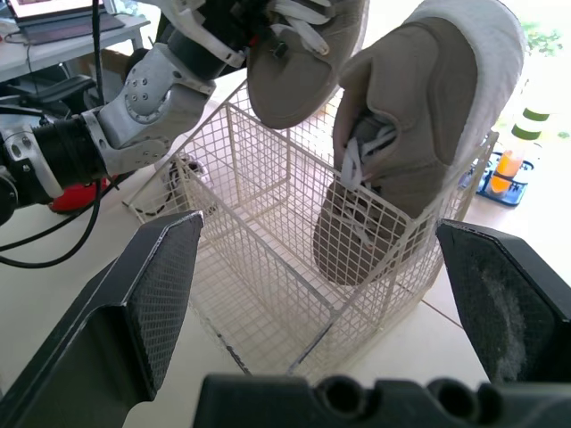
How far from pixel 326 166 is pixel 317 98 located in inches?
2.08

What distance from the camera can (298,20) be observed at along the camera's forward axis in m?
0.240

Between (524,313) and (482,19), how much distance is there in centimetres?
20.3

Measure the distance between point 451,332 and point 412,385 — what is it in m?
0.379

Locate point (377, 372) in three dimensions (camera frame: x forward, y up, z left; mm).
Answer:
(347, -160, -95)

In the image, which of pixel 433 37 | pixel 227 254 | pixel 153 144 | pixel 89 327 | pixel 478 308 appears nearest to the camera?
pixel 89 327

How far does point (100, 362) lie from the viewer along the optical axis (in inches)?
2.35

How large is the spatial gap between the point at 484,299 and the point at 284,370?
12.21 inches

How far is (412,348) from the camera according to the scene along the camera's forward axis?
14.32 inches

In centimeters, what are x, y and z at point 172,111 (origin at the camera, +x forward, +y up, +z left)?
(27.8, 8.0, 8.7)

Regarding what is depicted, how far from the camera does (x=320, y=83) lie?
0.266m

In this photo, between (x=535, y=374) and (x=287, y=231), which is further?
(x=287, y=231)

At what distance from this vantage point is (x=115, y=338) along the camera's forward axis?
0.062 meters

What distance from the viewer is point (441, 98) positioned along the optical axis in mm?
207

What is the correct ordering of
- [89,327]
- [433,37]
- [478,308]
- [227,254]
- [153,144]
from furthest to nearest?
[227,254] → [153,144] → [433,37] → [478,308] → [89,327]

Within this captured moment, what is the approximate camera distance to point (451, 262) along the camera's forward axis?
92mm

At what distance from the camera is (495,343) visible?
0.238 feet

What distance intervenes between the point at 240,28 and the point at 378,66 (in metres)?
0.106

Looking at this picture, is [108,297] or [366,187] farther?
[366,187]

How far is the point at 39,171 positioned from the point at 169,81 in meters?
0.123

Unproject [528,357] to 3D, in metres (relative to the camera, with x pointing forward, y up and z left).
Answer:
(0.063, -0.027, -0.045)

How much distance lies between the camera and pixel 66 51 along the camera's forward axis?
102.6 cm

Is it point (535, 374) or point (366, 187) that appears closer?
point (535, 374)
